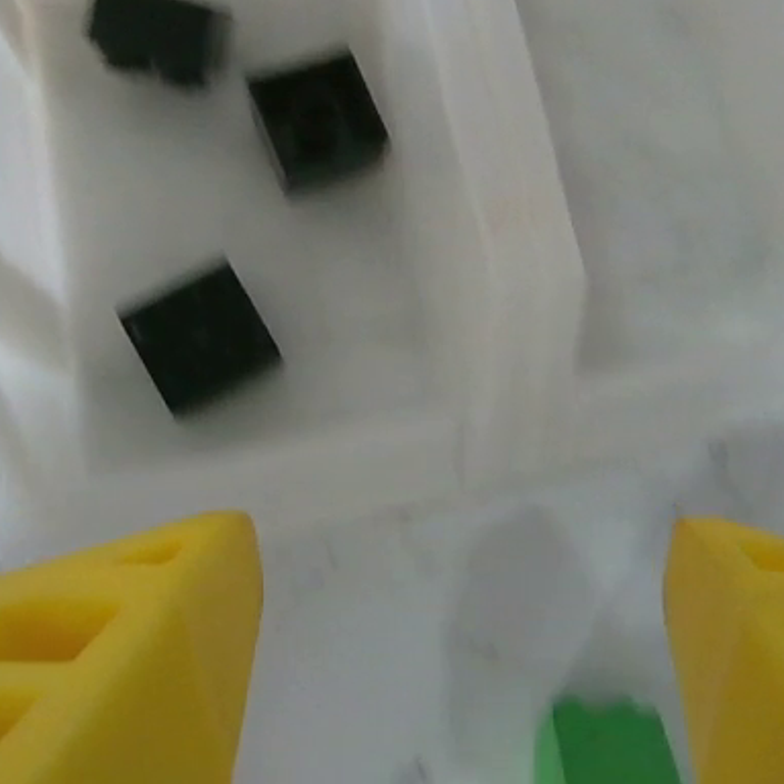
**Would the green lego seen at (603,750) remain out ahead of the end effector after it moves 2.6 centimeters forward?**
yep

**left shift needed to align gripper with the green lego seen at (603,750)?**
nope

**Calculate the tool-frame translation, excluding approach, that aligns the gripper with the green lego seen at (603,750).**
3.6 centimeters to the right; 13.0 centimeters down

